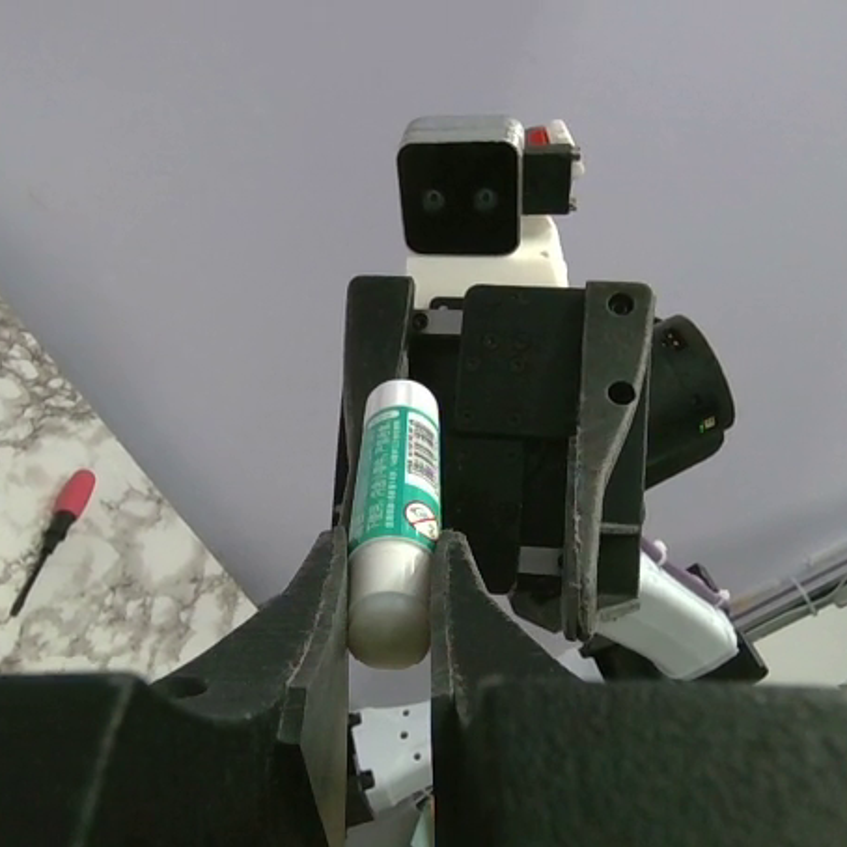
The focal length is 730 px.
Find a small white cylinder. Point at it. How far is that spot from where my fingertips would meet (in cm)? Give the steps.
Where the fingertips would meet: pixel (396, 549), depth ~ 14.9 cm
Small white cylinder: pixel (396, 493), depth ~ 15.3 cm
Forward = object depth - fingertip depth = 15.3 - 14.9 = 0.4 cm
Right of the fingertips ~ 0.0 cm
Down from the fingertips ~ -1.1 cm
Straight-line distance = sqrt(forward**2 + right**2 + down**2) = sqrt(0.4**2 + 0.0**2 + (-1.1)**2) = 1.2 cm
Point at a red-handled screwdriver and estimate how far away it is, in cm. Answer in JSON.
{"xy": [73, 499], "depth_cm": 62.6}
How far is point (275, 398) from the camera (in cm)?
77.2
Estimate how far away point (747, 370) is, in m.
0.739
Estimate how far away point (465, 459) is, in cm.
23.9
